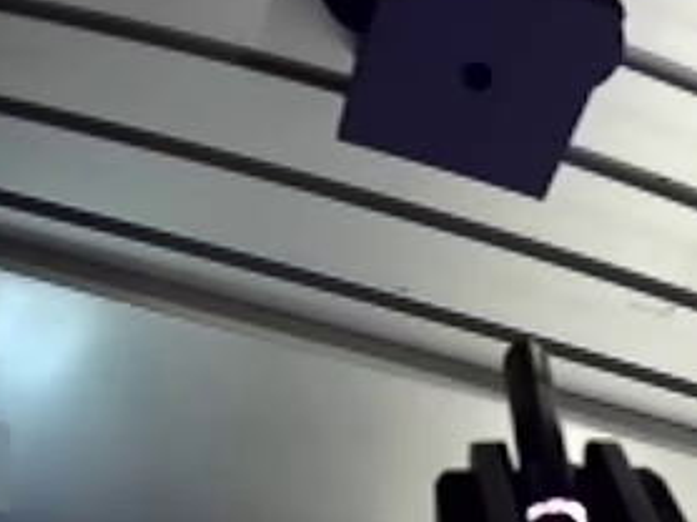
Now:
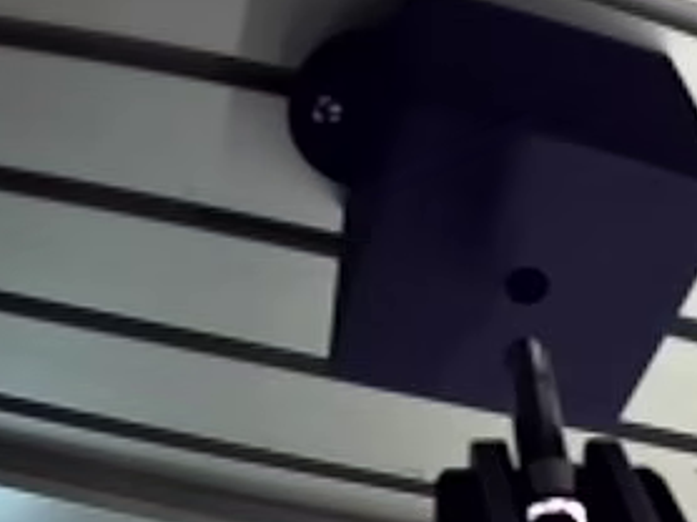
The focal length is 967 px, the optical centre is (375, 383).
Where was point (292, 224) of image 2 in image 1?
[316, 68]
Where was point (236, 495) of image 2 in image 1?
[256, 307]
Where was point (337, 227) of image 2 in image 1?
[349, 69]
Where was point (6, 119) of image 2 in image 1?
out of view
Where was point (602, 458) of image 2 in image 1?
on the gripper
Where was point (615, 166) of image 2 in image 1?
out of view
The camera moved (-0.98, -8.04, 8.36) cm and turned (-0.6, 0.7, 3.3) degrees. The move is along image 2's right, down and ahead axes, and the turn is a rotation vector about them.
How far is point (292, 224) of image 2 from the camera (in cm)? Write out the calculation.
Same point in image 1: (316, 68)
Lens distortion: too large to triangulate
Depth by eye: about 29.0 cm
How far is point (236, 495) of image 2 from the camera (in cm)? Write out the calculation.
Same point in image 1: (256, 307)
Lens distortion: small
Corrected for the turn = (256, 307) rotated by (0.6, -0.7, -3.3) degrees = (239, 304)
Parallax in y = 304 - 495 = -191 px
Pixels from centre = 304 - 383 = -79 px
Depth = (focal length * move down - pixels from centre * move ahead) / parallax = (967 * (-8.04) - (-79) * 8.36) / (-191) = (-7774.68 - (-660.44)) / (-191) = -7114.24 / (-191) = 37.2 cm
